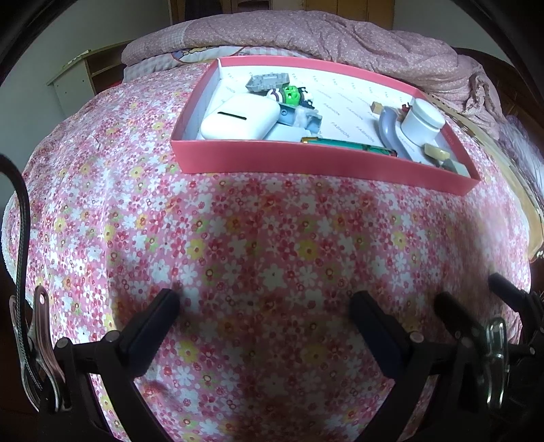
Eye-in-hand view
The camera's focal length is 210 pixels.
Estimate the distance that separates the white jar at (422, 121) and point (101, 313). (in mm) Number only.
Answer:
318
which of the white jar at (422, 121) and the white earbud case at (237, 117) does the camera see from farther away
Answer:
white jar
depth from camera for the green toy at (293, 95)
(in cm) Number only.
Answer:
16.1
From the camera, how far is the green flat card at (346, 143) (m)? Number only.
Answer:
0.129
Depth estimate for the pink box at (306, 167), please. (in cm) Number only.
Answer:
13.5
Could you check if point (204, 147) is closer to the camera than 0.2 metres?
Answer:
Yes.
